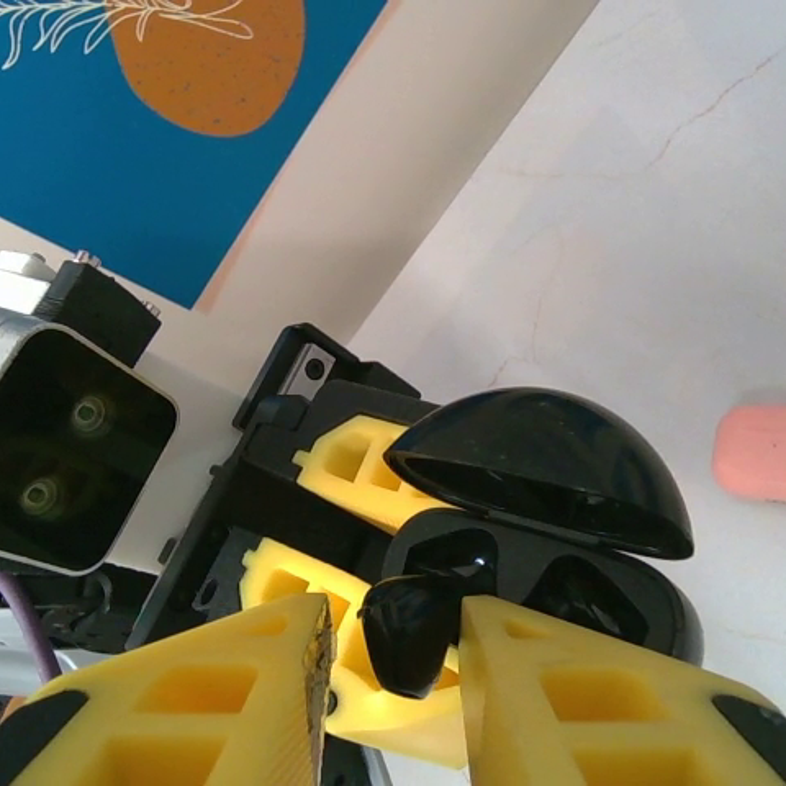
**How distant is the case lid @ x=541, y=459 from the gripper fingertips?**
I'd put it at 3.2 cm.

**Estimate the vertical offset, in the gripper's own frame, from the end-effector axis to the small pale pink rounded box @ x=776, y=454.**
You'd move 7.8 cm down.

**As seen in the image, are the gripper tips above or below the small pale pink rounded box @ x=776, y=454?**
In the image, the gripper tips are below the small pale pink rounded box @ x=776, y=454.

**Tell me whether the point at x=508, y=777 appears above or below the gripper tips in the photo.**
In the photo, the point at x=508, y=777 is below the gripper tips.

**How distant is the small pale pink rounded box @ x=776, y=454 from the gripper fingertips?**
I'd put it at 25.3 cm.

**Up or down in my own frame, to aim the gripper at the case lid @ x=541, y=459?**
Shift up.

